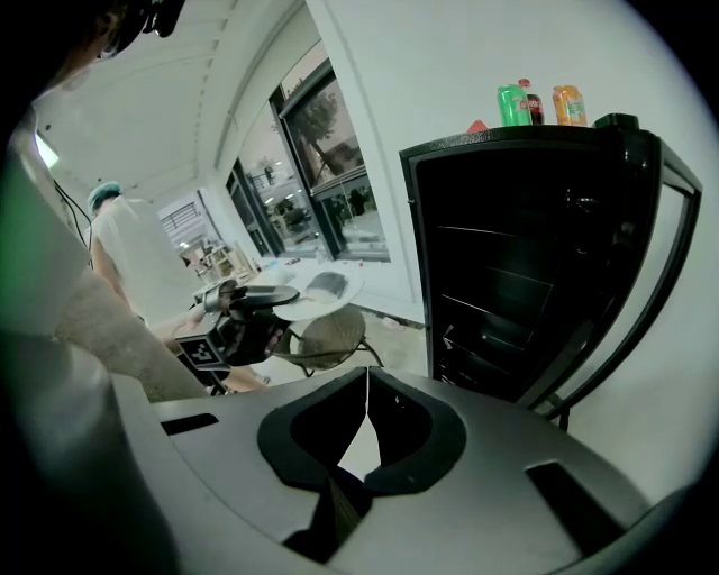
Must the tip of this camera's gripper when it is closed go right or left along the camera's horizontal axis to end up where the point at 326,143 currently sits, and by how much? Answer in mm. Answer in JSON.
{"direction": "left", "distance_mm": 287}

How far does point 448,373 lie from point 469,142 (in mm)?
795

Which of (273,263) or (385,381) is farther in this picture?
(273,263)

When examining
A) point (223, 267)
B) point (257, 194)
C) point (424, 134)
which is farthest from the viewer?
point (223, 267)

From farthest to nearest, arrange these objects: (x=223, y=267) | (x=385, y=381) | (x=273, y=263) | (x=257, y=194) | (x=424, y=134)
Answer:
(x=223, y=267) > (x=273, y=263) > (x=257, y=194) > (x=424, y=134) > (x=385, y=381)

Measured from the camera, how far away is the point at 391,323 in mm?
1215

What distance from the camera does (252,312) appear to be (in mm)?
231

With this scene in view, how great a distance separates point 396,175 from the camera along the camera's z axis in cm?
63.3

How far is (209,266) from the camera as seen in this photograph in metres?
3.359

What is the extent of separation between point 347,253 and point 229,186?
9.525 ft

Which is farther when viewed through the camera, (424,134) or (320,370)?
(320,370)

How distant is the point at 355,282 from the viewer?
25.2 centimetres

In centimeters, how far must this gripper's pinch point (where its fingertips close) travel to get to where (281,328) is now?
18.3

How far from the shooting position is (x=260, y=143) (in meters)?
1.357

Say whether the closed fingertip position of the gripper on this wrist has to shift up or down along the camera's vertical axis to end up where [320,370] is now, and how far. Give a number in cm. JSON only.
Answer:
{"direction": "down", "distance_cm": 31.9}

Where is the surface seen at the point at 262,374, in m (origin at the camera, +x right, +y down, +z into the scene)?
(-0.874, 0.733, 1.194)

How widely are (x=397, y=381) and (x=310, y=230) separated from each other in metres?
2.060

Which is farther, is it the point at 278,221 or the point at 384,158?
the point at 278,221

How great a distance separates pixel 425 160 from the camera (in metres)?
0.250

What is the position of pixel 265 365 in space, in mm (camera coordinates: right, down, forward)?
(-882, 686, 1273)

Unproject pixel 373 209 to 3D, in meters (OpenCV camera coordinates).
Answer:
(0.046, -0.555, 1.155)

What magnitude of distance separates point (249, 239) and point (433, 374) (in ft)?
12.960

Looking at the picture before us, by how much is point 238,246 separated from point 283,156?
289.1 cm

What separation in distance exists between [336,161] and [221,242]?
439.1 centimetres

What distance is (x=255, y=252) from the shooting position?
3248 mm

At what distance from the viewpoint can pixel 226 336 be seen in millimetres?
188

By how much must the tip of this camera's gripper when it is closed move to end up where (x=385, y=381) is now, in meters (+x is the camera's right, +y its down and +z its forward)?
(0.017, -0.002, -0.022)
